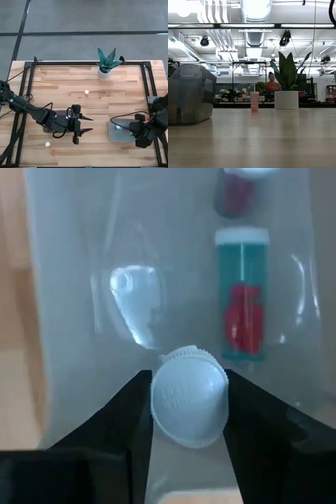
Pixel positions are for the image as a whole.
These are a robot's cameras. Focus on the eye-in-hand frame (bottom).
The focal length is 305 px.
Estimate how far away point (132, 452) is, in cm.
6.0
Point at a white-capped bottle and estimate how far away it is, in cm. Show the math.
Location: (189, 397)
Edges: (189, 345), (189, 447)
Apparent span = 447 - 345 = 102 px
Real span ≈ 3.1 cm
Depth = focal length × real span / apparent span = 305 × 3.1 / 102 = 9.3 cm
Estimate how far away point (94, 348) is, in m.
0.16
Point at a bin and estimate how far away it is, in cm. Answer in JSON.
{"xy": [75, 317], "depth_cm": 14.0}
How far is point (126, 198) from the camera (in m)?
0.17
